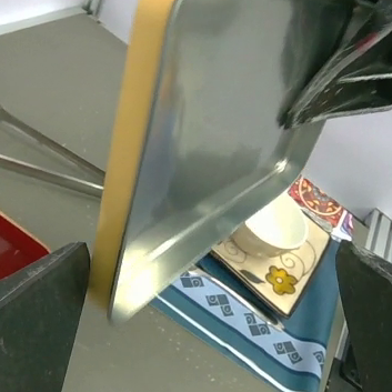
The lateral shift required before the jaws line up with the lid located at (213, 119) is 0.1 cm to the right.
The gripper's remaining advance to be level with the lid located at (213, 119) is 5.3 cm.
